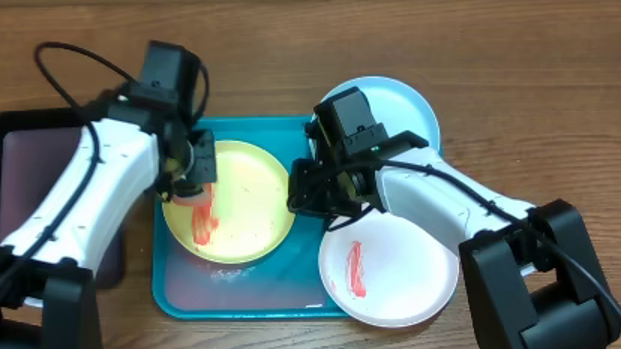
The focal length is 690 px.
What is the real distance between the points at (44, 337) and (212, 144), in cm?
38.6
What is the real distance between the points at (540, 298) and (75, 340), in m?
0.352
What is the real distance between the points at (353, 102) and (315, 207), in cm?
15.5
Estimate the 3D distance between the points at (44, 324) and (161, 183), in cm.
35.7
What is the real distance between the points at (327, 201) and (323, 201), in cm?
0.8
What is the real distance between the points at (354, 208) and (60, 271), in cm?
49.2
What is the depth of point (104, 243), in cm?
54.8
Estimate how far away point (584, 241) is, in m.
0.517
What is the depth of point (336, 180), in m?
0.810
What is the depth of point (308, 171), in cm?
86.2
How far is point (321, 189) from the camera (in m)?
0.841
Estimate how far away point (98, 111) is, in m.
0.614
